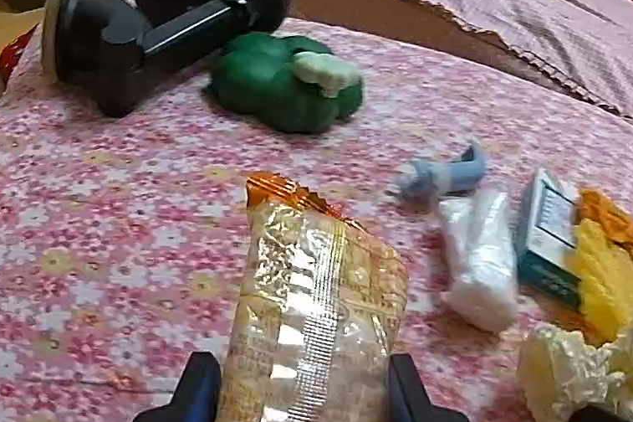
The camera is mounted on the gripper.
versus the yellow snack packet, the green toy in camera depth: farther
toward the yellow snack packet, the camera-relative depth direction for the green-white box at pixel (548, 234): closer
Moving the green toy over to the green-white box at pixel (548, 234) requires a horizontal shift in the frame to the right.
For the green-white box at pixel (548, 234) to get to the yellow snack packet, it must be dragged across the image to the left.
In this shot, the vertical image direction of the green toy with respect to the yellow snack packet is up.
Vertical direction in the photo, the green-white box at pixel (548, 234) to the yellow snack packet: down.
